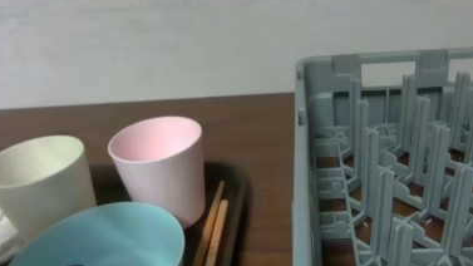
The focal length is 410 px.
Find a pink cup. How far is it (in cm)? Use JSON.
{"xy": [157, 146], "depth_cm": 37.6}
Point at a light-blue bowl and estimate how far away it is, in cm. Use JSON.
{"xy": [121, 239], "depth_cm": 33.4}
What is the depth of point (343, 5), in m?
0.561
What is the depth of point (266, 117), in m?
0.555
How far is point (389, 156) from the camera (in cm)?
42.4
